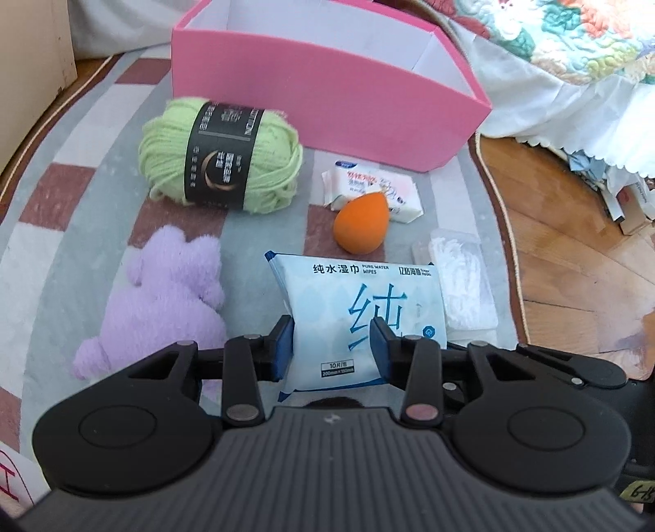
I want to know how far point <563, 256> is from the camera. In millimetres, please. Roughly is fine.
=> 368 millimeters
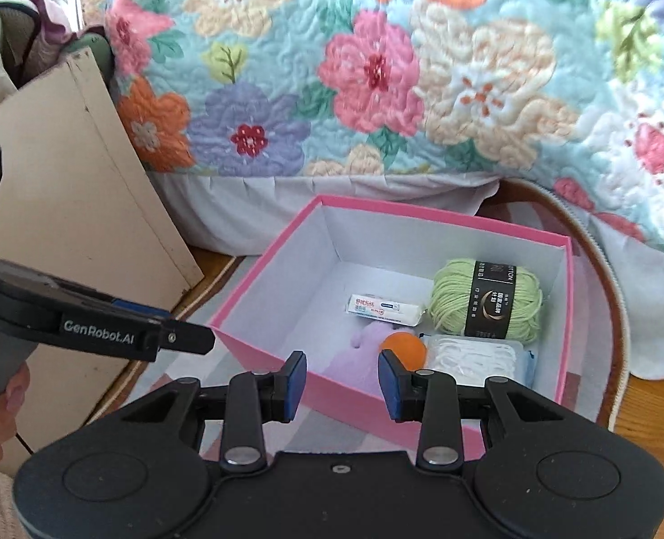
I want to know how far point <373, 165> is from the camera. In millimetres, please. Roughly is fine.
=> 396 millimeters
